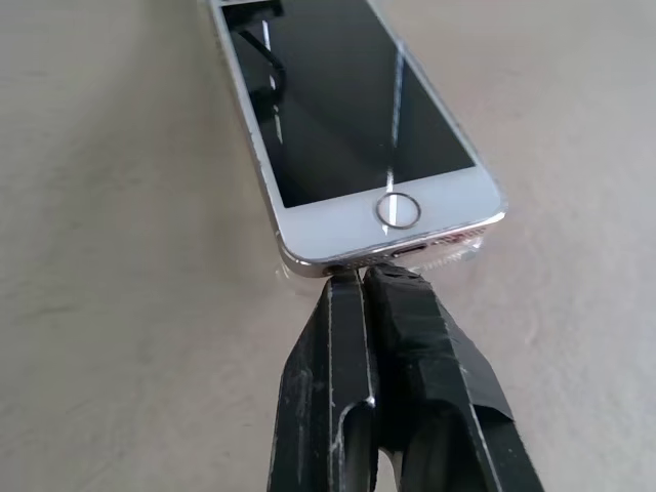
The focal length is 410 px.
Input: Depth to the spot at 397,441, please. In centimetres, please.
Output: 6.2
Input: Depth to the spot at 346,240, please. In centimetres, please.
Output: 10.5
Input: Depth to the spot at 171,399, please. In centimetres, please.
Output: 11.3
